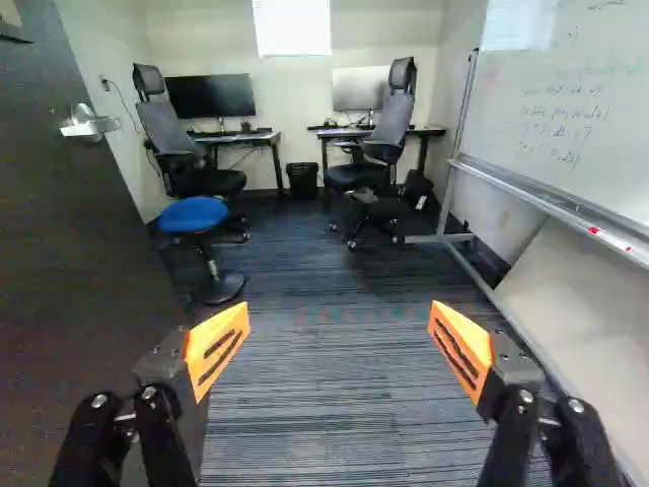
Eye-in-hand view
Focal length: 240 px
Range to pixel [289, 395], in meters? Around 0.981 m.
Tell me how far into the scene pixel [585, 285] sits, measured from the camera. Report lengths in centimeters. Around 87.9 cm.
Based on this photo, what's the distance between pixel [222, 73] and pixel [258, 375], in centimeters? Around 279.5 cm.
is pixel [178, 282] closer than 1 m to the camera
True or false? False.
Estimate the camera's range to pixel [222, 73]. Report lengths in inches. Around 93.8 in.
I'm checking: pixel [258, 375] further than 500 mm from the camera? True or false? True.
